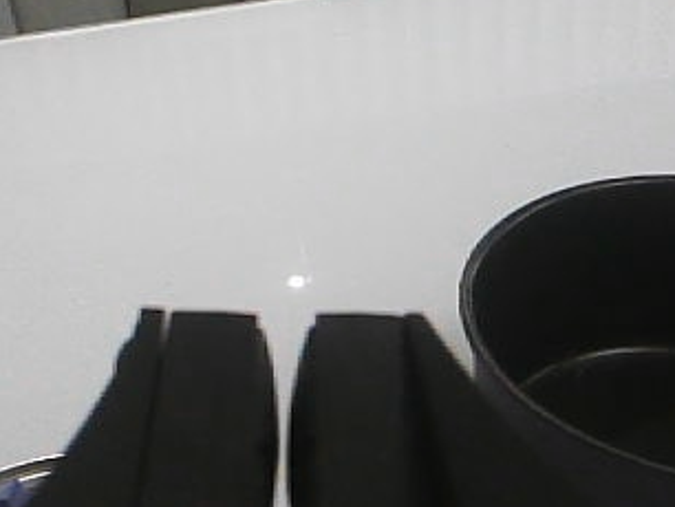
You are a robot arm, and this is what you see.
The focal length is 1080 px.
Measured in 3D, the distance from the spot at pixel (640, 1) to the spot at pixel (523, 281) is 461 millimeters.
The spot at pixel (281, 122) and the spot at pixel (506, 267) are 302 millimeters apart.
distance from the spot at pixel (162, 38) to the spot at pixel (173, 7) is roughly 336 millimeters
The depth of the spot at pixel (523, 281) is 448 millimeters.
